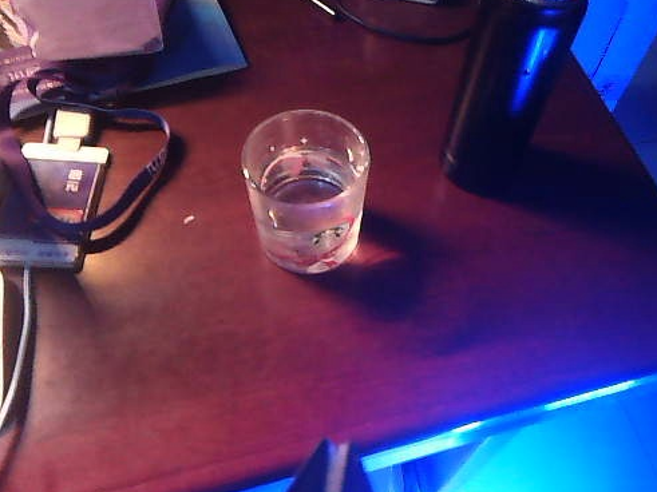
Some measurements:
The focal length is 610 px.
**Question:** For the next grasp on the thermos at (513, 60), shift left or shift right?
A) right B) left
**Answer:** A

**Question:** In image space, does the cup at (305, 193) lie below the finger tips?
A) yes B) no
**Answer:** B

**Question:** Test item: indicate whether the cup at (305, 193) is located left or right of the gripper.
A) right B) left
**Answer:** B

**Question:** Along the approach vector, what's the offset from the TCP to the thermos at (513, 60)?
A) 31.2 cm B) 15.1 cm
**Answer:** A

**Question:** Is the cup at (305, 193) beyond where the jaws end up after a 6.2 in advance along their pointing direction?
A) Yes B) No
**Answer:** A

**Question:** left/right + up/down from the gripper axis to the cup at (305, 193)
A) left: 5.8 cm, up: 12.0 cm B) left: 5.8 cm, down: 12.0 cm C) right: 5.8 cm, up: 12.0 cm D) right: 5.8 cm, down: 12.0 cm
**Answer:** B

